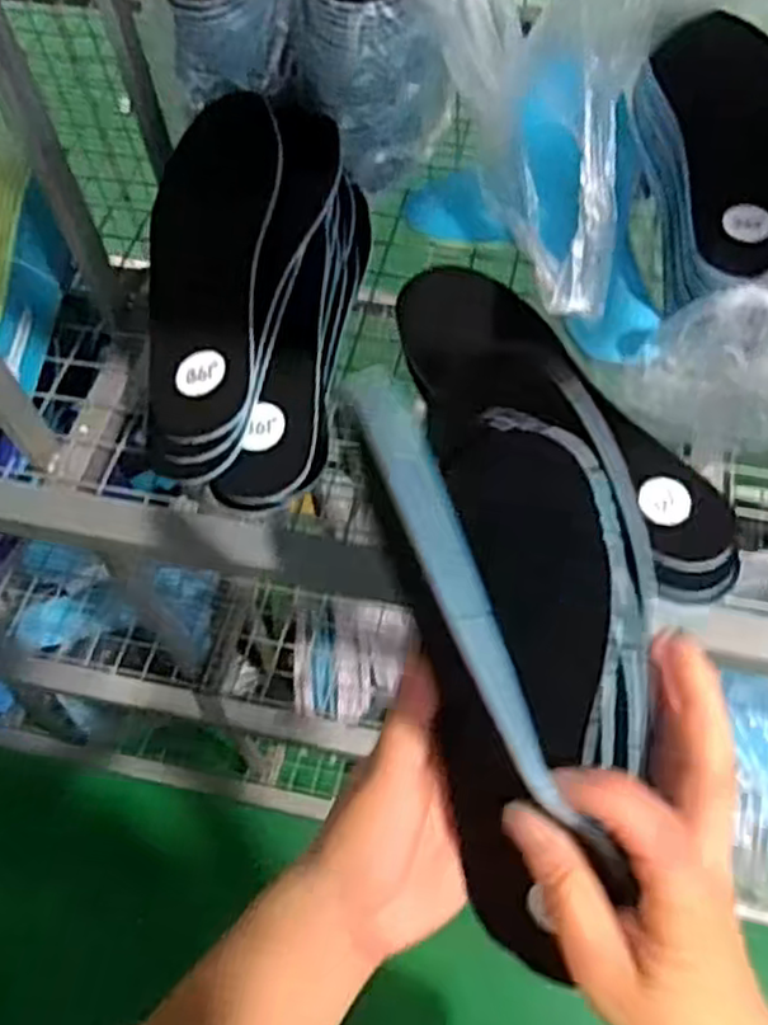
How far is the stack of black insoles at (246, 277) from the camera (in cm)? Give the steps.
Edges: (289, 99), (203, 496)
True size ≈ 24.0 cm
Size in pixels = √((289 − 203)² + (496 − 99)²) = 406 px
Focal length ≈ 890 px
Depth = focal length × true size ÷ size in pixels = 890 × 24.0 ÷ 406 = 52.6 cm
